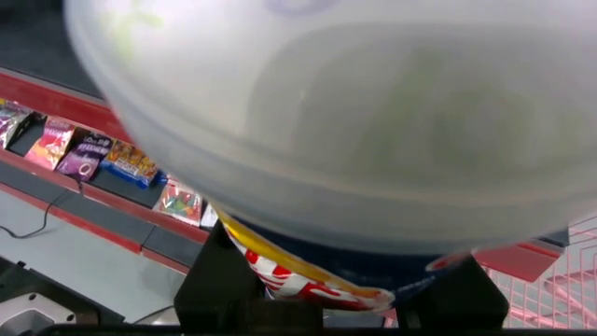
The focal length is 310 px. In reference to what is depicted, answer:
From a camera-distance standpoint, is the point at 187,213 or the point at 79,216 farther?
the point at 79,216

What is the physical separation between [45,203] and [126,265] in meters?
0.437

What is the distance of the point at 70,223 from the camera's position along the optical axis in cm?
124.1

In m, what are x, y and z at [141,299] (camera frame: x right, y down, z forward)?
(-0.561, 0.474, 1.112)

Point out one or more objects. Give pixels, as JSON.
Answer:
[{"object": "held can", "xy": [317, 140]}]

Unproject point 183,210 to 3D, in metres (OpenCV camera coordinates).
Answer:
(-0.265, 0.098, 0.720)

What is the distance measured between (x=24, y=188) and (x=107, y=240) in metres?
0.434

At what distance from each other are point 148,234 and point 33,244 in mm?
538

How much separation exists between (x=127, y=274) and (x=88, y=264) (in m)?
0.176

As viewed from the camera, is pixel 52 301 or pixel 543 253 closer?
pixel 543 253

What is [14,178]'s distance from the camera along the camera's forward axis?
4.266 feet

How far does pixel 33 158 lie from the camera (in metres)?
0.836

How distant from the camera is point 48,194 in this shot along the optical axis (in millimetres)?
1250

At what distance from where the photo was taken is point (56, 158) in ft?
2.697

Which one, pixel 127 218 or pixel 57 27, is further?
pixel 127 218

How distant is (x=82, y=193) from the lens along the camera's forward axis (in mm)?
814

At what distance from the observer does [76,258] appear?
3.943 ft

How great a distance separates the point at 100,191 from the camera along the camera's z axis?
30.67 inches
